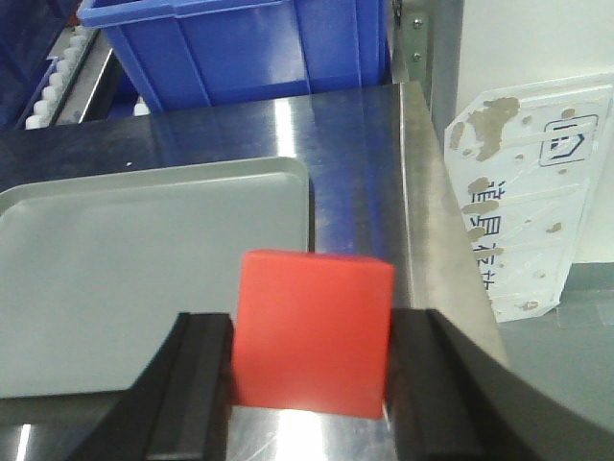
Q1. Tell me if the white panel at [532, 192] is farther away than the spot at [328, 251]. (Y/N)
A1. Y

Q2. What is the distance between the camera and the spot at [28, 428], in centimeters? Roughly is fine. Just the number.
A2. 34

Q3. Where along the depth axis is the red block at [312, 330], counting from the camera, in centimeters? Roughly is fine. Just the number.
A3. 10

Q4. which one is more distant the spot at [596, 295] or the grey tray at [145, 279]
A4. spot at [596, 295]

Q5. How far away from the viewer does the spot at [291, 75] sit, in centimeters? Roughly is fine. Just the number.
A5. 58

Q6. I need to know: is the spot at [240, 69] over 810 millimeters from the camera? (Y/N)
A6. N

